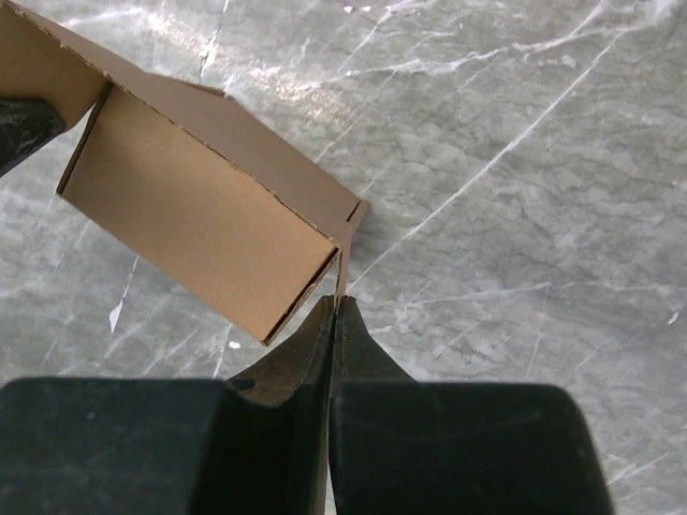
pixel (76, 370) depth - 30.7 centimetres
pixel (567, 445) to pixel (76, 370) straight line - 35.9 centimetres
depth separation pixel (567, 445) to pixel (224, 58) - 22.5 centimetres
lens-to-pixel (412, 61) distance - 24.9 centimetres
